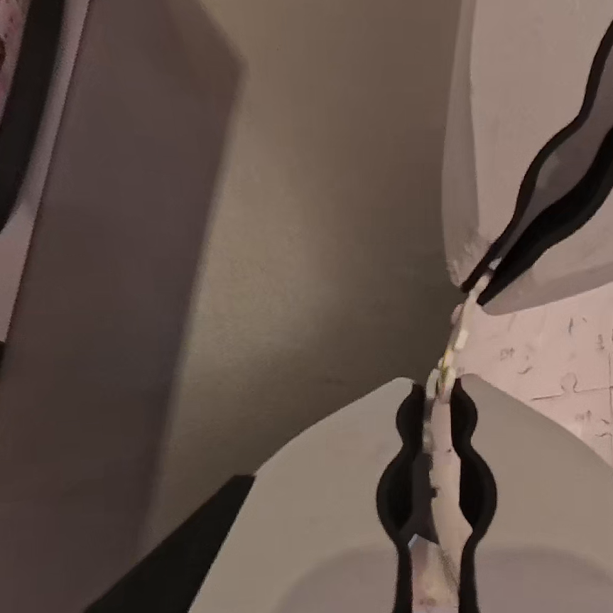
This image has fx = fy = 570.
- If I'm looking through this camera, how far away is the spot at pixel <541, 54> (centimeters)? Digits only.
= 9.4
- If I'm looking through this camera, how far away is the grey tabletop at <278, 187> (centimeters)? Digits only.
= 20.1
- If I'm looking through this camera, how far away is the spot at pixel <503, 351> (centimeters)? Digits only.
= 14.5
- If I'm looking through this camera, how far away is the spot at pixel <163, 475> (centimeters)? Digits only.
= 17.9
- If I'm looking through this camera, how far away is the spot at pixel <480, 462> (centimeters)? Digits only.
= 9.0
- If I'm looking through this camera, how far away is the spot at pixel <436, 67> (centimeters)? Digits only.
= 20.9
